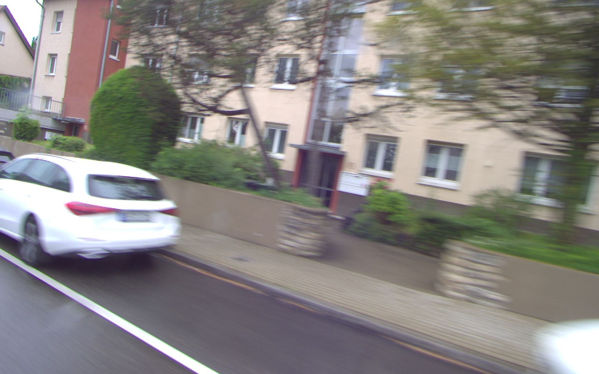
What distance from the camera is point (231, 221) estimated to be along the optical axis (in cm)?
780

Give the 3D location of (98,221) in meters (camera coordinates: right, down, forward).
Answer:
(-2.58, 0.43, 4.63)

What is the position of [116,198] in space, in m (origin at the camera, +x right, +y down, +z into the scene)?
(-2.47, 0.15, 4.87)

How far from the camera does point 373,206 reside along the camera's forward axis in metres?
10.3

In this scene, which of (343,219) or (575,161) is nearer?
(575,161)

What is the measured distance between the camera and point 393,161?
508 inches

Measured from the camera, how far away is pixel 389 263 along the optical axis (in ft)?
24.1

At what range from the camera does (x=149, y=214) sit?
16.8 ft

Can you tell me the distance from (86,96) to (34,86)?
947 cm

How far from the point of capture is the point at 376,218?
34.2 ft

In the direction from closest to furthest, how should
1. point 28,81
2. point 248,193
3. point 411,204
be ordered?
point 248,193 → point 411,204 → point 28,81

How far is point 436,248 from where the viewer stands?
9.22m

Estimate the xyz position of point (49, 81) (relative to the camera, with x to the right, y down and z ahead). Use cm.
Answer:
(-1697, -686, 2450)

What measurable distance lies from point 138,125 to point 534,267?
924 cm

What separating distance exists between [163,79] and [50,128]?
15233 mm

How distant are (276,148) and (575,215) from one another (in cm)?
1141

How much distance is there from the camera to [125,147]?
9.95 m

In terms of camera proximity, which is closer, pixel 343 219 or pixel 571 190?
pixel 571 190

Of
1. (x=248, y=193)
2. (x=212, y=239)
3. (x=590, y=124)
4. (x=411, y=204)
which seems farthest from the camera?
(x=411, y=204)

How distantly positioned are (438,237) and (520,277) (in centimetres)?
433

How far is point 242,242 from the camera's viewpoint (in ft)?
24.2

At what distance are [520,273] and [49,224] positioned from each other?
20.4 feet

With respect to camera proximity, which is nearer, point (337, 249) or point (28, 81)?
point (337, 249)
